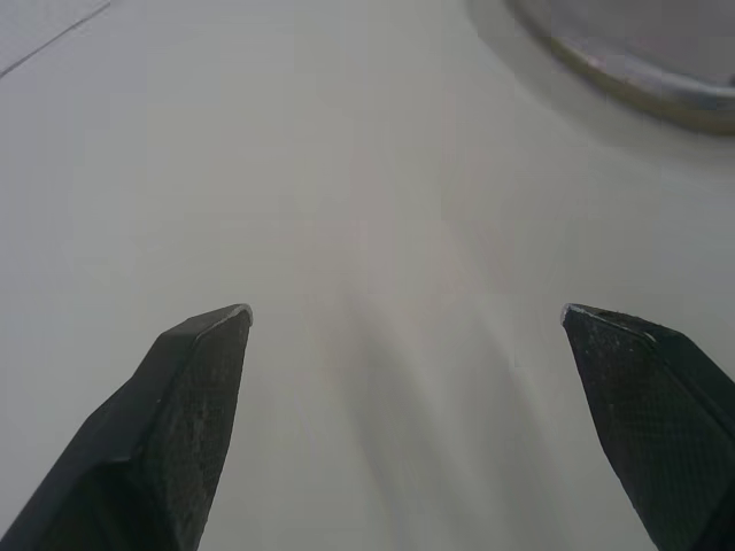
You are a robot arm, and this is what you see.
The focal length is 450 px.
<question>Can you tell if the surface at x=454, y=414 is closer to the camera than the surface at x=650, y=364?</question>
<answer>No</answer>
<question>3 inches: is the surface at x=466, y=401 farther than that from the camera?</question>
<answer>Yes</answer>
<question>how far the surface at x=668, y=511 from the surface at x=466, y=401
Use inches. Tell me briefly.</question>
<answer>Around 3.1 inches, point to point.</answer>
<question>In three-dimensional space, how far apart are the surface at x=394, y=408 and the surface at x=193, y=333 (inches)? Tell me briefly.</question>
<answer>Looks like 3.6 inches.</answer>
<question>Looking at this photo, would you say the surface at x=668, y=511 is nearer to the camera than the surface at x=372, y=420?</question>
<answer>Yes</answer>
